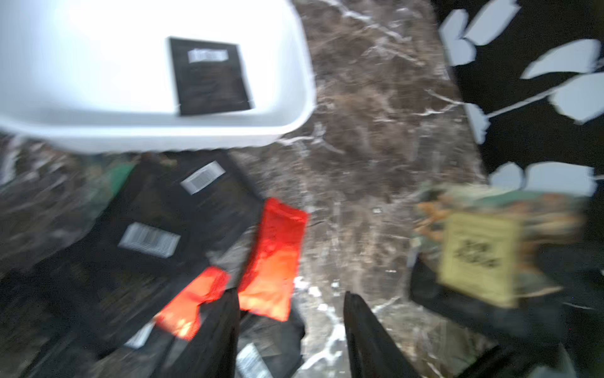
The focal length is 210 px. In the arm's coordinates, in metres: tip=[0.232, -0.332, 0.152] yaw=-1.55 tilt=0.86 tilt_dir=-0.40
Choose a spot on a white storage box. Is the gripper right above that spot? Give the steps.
White storage box: at (288, 81)
Going straight down, the gripper lands at: (242, 276)
Gap right in the image ≈ 0.028 m
Gap up in the image ≈ 0.189 m
Image right, in the arm's axes = (cos(yaw), sin(yaw)) = (cos(-1.55), sin(-1.55)) = (0.021, -1.000)
Image up, in the arm's axes = (-sin(yaw), cos(yaw)) = (1.000, 0.021)
Move = gap right * image right + gap up * image up = 0.028 * (0.021, -1.000) + 0.189 * (1.000, 0.021) = (0.190, -0.024) m
New position = tip + move = (0.232, -0.332) + (0.190, -0.024) = (0.422, -0.356) m
Distance to move = sqrt(0.190^2 + (-0.024)^2) = 0.192 m
Lined up (within 0.02 m)? 0.192 >= 0.02, so no
